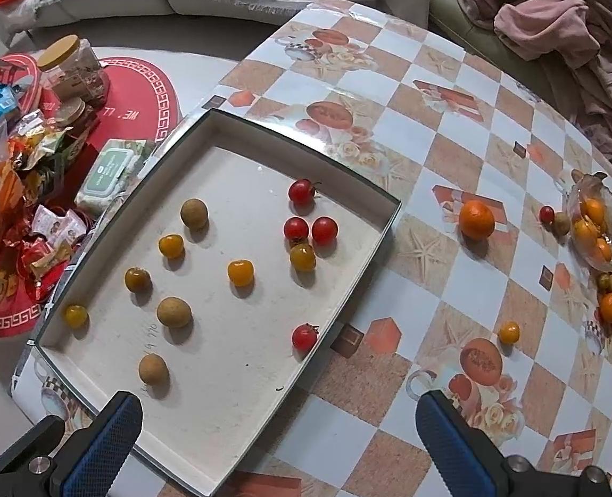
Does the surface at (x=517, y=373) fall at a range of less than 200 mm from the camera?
No.

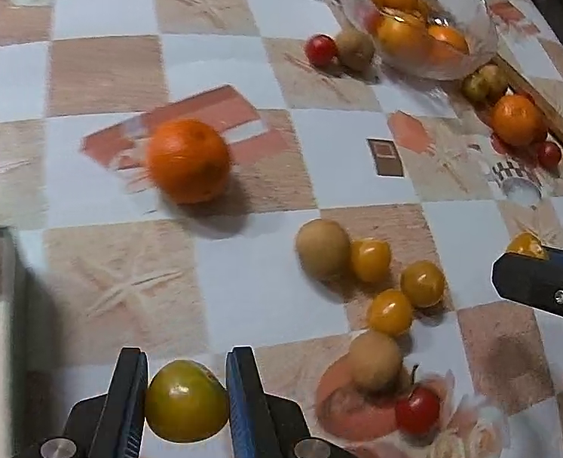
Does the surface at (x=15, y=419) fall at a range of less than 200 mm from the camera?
Yes.

